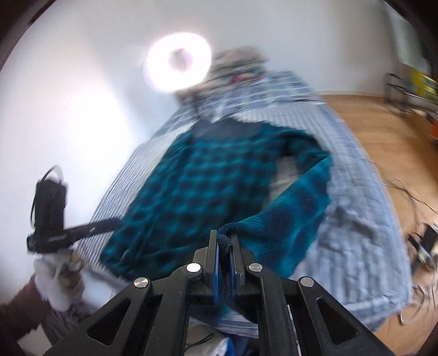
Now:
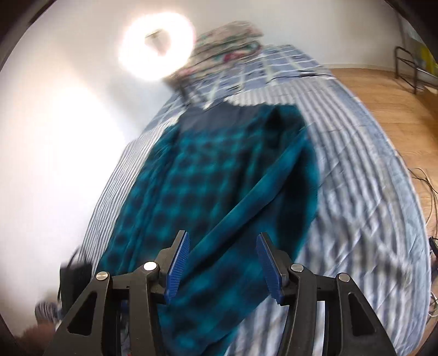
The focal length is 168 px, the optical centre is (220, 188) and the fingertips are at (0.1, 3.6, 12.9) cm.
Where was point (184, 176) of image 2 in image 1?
[198, 170]
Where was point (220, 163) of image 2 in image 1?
[228, 162]
